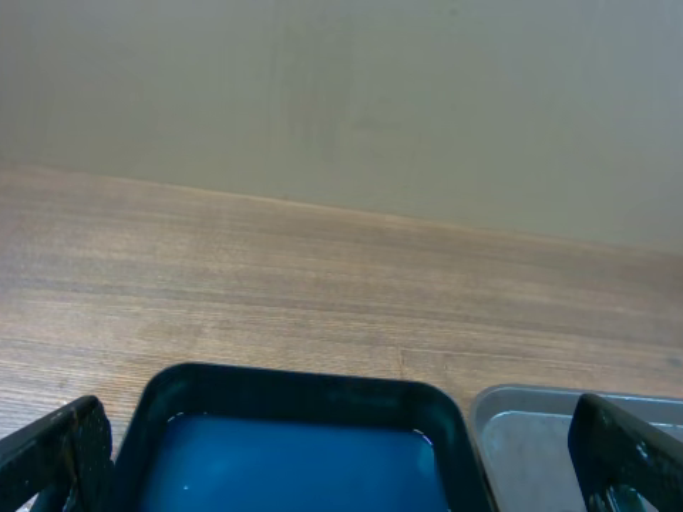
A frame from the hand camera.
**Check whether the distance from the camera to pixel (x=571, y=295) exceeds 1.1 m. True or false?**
false

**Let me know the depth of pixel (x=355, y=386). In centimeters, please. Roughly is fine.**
29 cm

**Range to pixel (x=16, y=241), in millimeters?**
439 mm

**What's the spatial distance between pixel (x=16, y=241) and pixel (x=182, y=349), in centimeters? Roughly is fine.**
23 cm

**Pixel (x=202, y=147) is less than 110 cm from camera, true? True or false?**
true

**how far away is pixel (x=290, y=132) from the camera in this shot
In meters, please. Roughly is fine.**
0.57 m

